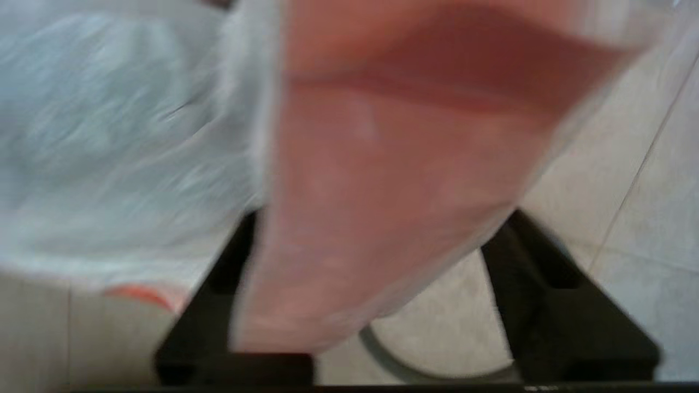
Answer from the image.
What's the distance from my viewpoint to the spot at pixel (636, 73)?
29.4 centimeters from the camera.
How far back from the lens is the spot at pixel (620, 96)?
Close to 30.1 centimeters.
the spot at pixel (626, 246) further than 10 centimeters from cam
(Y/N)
Y.
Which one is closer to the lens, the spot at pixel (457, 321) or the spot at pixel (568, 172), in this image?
The spot at pixel (568, 172) is nearer the lens.
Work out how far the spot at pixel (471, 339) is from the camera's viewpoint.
39.5 centimeters.
